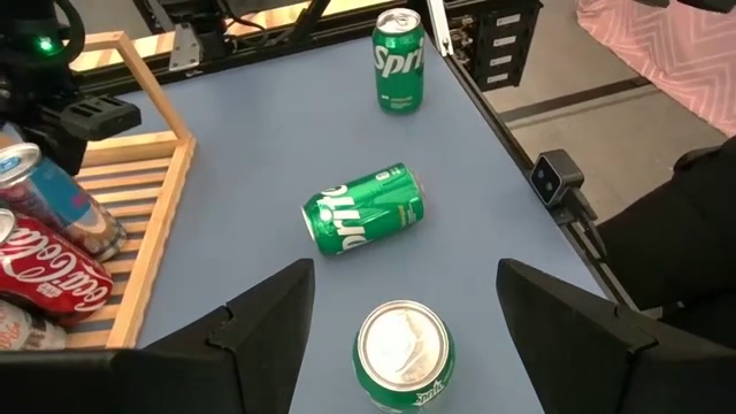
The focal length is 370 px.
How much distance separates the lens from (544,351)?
0.082m

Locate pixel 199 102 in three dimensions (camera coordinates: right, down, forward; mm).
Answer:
(-284, -178, 610)

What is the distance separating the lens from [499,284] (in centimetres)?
10.6

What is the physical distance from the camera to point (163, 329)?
0.375 m

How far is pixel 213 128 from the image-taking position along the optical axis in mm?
567

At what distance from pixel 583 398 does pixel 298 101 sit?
1.904ft

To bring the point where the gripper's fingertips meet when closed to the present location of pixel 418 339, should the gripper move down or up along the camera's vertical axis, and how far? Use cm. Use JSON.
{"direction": "down", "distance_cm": 6.0}

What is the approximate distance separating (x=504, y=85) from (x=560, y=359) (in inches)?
36.28

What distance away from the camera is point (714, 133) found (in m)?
1.705

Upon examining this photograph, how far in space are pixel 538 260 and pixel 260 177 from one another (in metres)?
0.353

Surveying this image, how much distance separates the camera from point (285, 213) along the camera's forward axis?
0.454 meters

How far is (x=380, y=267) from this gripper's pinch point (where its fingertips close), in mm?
292

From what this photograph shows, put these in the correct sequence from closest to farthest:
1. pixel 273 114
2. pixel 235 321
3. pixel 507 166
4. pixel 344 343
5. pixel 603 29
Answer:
pixel 235 321, pixel 344 343, pixel 507 166, pixel 273 114, pixel 603 29

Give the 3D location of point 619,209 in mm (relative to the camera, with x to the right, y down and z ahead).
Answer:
(996, -3, 1481)

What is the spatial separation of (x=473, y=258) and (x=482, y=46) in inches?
22.72

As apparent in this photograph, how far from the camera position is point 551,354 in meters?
0.080

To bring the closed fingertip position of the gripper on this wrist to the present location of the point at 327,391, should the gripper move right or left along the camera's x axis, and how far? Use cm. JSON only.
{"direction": "left", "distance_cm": 4.9}

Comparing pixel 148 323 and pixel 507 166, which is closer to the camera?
pixel 148 323

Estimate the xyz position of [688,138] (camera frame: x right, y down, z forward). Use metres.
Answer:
(1.461, -0.333, 1.695)

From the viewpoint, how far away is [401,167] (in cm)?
39.5

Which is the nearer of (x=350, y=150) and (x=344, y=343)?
(x=344, y=343)

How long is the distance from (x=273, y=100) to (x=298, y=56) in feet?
0.425

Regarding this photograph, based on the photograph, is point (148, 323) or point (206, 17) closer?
point (148, 323)

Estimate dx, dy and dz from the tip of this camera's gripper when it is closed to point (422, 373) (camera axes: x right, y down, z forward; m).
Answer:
(0.020, 0.076, 0.107)

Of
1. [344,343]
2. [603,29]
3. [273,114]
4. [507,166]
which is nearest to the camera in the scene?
[344,343]

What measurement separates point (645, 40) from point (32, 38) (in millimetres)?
2546

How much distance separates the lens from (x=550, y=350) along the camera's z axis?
8.0 centimetres
